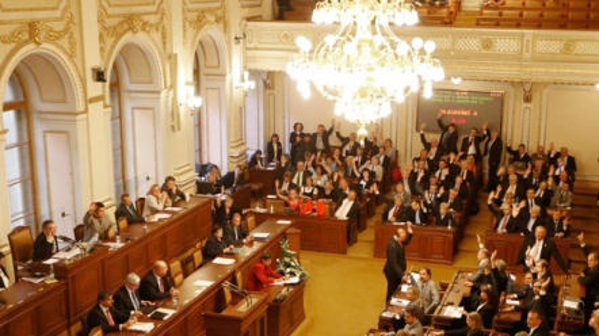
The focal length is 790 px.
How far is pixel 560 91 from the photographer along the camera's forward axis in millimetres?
18498

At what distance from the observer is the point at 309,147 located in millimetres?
19321

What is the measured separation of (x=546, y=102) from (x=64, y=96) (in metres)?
11.2

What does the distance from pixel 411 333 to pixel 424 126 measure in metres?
9.92

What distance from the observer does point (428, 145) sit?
19.1 metres

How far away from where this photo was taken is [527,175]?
16.1 m

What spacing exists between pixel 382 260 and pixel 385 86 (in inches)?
268

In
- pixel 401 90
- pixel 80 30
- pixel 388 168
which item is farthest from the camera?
pixel 388 168

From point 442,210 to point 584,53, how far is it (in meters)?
4.75

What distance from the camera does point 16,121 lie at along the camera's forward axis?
13.3 meters

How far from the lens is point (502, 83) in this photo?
1884 centimetres

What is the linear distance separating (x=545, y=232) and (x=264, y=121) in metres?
9.69

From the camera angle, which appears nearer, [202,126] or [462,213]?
[462,213]

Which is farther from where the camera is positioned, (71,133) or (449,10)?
(449,10)

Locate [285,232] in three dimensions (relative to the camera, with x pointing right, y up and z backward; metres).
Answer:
(-0.25, -1.14, -13.94)

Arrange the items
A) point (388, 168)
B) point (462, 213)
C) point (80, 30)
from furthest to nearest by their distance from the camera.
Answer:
point (388, 168) → point (462, 213) → point (80, 30)

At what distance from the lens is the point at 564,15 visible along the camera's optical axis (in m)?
17.4

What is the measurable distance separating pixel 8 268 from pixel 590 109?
1328 cm

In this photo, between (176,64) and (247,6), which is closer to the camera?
(176,64)

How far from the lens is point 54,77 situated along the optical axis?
13.0 m

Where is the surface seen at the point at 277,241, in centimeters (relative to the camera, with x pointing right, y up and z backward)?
(-39, -128, -1366)

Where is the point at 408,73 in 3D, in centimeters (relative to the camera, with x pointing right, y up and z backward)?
(122, 105, -885)

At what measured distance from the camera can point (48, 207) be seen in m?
13.5
